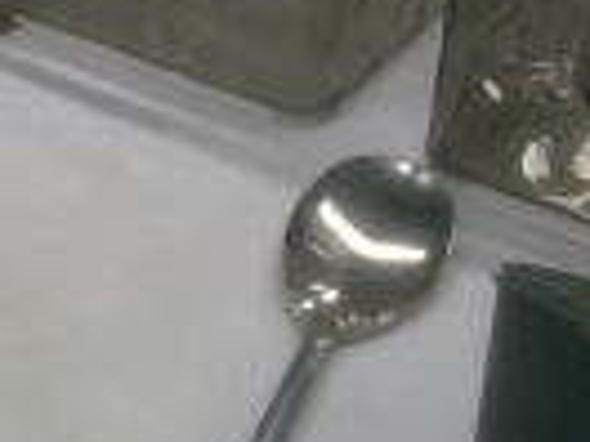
camera range gap pixel column 172, row 20 over the spoon at column 324, row 301 (cm): 6
pixel column 377, row 328 z distance from camera (cm): 22
